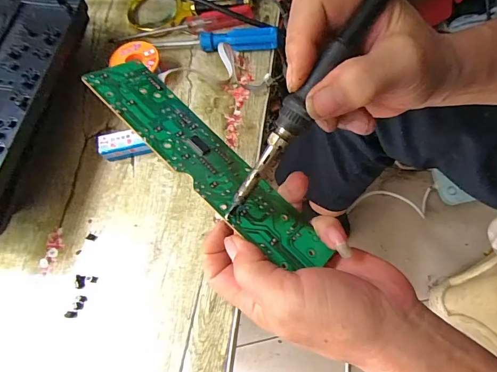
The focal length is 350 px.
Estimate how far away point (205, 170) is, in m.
0.242
